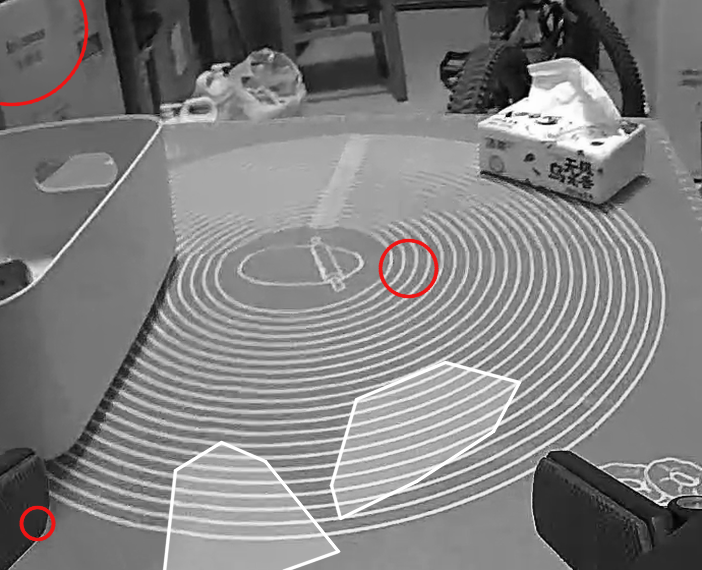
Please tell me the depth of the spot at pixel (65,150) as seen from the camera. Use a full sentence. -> Judging by eye, the spot at pixel (65,150) is 618mm from the camera.
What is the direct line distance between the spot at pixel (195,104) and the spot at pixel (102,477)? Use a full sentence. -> As the crow flies, the spot at pixel (195,104) to the spot at pixel (102,477) is 1541mm.
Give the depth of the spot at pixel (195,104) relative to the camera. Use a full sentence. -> From the lens, the spot at pixel (195,104) is about 1829mm away.
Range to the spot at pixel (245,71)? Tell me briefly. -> The depth at the spot at pixel (245,71) is 2187mm.
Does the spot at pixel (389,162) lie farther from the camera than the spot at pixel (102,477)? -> Yes.
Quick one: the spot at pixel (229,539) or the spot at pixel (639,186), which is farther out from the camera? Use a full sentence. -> Between the spot at pixel (639,186) and the spot at pixel (229,539), the greater distance from the camera belongs to the spot at pixel (639,186).
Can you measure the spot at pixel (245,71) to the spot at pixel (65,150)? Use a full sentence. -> The distance of the spot at pixel (245,71) from the spot at pixel (65,150) is about 1653mm.
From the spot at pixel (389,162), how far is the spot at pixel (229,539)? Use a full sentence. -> The distance separating the spot at pixel (389,162) and the spot at pixel (229,539) is roughly 487mm.
